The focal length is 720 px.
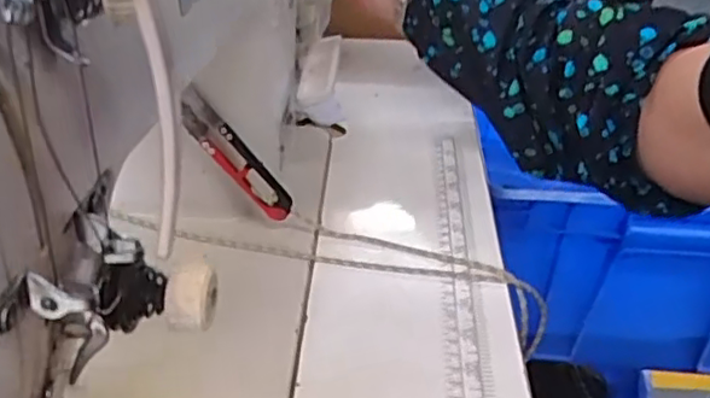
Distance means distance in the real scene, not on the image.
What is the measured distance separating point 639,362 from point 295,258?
45.8 cm

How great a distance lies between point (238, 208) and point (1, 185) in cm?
31.1

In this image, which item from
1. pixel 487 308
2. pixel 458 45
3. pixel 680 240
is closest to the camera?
pixel 487 308

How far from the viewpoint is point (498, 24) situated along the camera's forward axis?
0.53 meters

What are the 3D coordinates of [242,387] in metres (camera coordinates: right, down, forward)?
(-0.054, 0.090, 0.337)

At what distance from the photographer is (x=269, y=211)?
447mm

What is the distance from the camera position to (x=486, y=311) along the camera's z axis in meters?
0.40

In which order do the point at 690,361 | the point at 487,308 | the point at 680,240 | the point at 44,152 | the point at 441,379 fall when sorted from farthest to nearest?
the point at 690,361, the point at 680,240, the point at 487,308, the point at 441,379, the point at 44,152

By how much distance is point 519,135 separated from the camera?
53.1 centimetres

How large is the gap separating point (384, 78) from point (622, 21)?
0.23 meters

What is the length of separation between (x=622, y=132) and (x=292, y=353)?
10.30 inches

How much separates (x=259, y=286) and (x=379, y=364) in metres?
0.09

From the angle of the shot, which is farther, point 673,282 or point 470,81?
point 673,282

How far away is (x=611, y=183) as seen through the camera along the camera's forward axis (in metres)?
0.49

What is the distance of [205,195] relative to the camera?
454mm

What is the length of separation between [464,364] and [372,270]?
0.08 metres

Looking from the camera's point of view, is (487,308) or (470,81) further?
(470,81)

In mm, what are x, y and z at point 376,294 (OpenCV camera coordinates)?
(11, 54, 408)

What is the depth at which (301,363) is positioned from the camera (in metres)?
0.36

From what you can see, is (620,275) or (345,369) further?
(620,275)

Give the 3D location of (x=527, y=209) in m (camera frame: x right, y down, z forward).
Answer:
(0.145, 0.010, 0.646)

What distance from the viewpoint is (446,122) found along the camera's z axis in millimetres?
602

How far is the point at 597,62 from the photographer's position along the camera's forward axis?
1.594 ft
